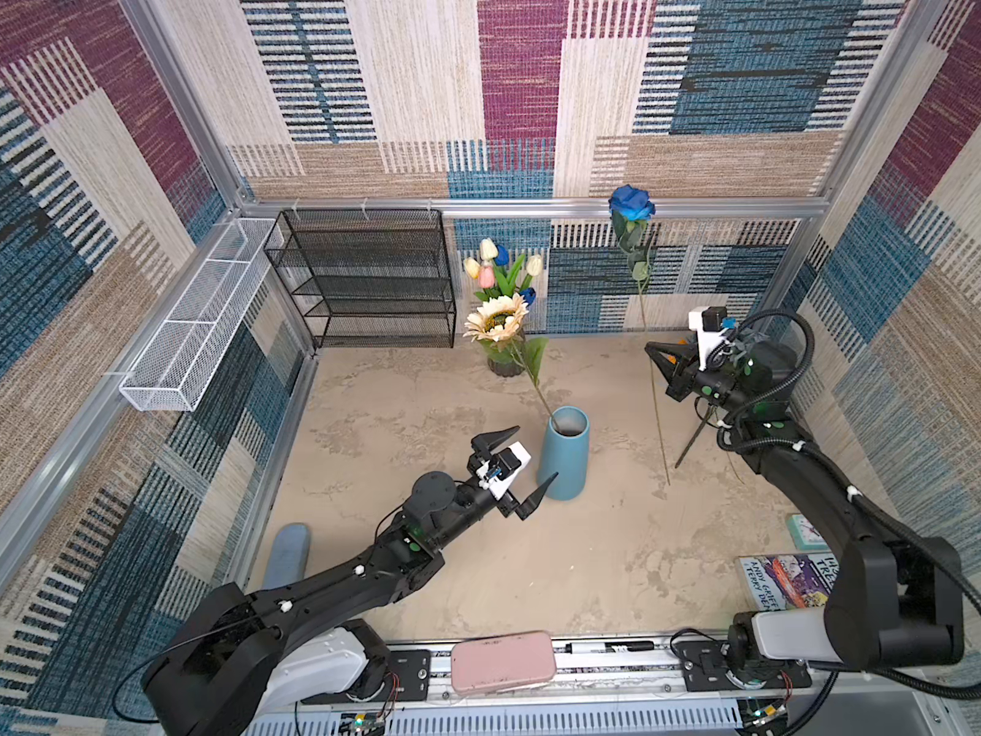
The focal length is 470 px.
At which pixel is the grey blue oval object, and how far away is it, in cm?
(289, 555), 84.0 cm
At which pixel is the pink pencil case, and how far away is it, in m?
(528, 659), 0.747 m
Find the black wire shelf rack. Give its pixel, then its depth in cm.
(356, 278), 113.0 cm
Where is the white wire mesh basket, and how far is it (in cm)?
(191, 341), 75.4 cm
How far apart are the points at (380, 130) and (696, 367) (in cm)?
70.3
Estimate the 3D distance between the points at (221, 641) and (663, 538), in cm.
72.5
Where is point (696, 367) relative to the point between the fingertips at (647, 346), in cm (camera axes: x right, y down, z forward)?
5.0, 3.8, -8.8
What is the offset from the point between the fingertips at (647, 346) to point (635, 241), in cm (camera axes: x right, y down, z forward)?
-3.6, -16.0, -6.4
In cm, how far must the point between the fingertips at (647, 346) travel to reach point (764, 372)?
20.6
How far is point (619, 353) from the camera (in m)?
1.212
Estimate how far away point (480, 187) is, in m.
0.960
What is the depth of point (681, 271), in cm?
115.0
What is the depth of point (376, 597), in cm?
56.4
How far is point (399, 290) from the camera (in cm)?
115.7
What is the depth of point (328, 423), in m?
1.066
